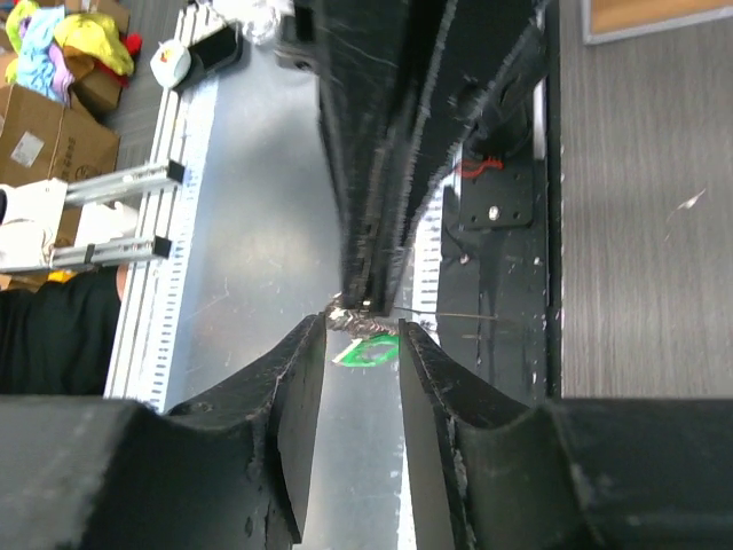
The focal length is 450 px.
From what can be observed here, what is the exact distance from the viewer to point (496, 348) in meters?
0.409

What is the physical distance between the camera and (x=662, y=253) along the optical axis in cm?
36.7

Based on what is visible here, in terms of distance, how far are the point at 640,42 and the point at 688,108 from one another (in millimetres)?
82

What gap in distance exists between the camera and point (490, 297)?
42.0 cm

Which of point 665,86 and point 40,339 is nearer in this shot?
point 665,86

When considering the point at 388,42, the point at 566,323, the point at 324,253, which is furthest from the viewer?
the point at 324,253

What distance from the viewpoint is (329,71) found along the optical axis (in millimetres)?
106

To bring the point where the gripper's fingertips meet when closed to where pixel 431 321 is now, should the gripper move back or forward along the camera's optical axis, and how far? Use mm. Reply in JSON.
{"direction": "forward", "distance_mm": 291}

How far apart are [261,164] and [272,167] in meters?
0.020

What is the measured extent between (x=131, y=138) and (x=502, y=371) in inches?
90.52

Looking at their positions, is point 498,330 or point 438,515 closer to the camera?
point 438,515

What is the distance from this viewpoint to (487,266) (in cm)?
42.8

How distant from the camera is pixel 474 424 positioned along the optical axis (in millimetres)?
64

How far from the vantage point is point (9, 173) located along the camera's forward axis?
1.753 metres

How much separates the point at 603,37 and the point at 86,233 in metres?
0.782

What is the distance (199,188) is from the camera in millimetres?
641

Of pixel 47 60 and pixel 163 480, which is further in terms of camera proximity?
pixel 47 60

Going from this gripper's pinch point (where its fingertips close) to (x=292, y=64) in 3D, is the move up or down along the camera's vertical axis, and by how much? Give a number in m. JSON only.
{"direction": "up", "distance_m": 0.094}

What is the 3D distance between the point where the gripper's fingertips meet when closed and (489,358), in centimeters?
29.0

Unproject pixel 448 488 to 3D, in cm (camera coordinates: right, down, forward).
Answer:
(1.1, 2.9, 6.1)

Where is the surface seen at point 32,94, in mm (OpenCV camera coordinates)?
(-1407, -754, 1860)

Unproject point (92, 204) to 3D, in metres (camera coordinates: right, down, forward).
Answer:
(-0.468, -0.119, 0.753)

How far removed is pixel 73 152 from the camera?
1.985 meters

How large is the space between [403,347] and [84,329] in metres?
0.810

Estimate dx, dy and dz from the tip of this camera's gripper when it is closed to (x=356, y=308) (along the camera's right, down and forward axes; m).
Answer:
(-0.001, -0.006, 0.005)

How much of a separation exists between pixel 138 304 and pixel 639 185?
635 mm

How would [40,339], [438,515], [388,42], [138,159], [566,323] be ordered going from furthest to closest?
[138,159]
[40,339]
[566,323]
[388,42]
[438,515]
